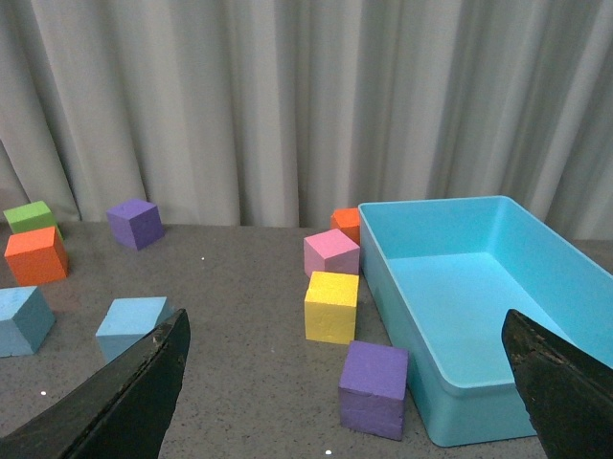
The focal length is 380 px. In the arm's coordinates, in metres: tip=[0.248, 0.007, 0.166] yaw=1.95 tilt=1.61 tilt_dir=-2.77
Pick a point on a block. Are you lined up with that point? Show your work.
Block: pixel (374, 378)
Where the gripper would land if lowered vertically: below the image
Gap right in the image ≈ 0.047 m
Gap up in the image ≈ 0.166 m
Image right, in the arm's axes = (cos(yaw), sin(yaw)) = (cos(1.95), sin(1.95)) = (-0.370, 0.929)
Image up, in the arm's axes = (-sin(yaw), cos(yaw)) = (-0.929, -0.370)
Move = gap right × image right + gap up × image up = 0.047 × (-0.370, 0.929) + 0.166 × (-0.929, -0.370) = (-0.172, -0.018) m
Target = tip + move = (0.248, 0.007) + (-0.172, -0.018) = (0.076, -0.011) m
Distance to move = √((-0.172)² + (-0.018)²) = 0.173 m
Lined up (within 0.02 m)? 0.173 ≥ 0.02, so no
